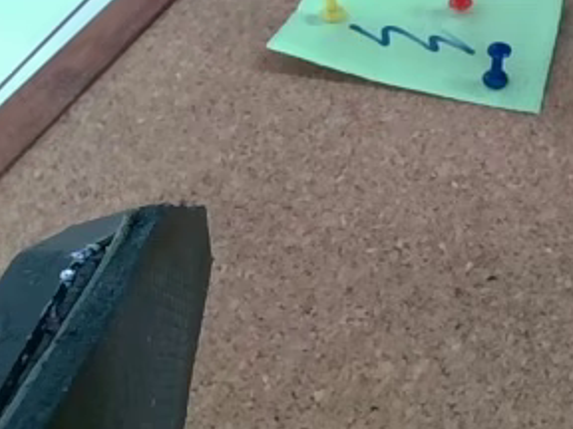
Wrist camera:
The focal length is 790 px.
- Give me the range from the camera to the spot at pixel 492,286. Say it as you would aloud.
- seven inches
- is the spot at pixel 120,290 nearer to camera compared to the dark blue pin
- yes
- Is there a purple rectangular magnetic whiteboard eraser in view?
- no
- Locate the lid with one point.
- not in this picture
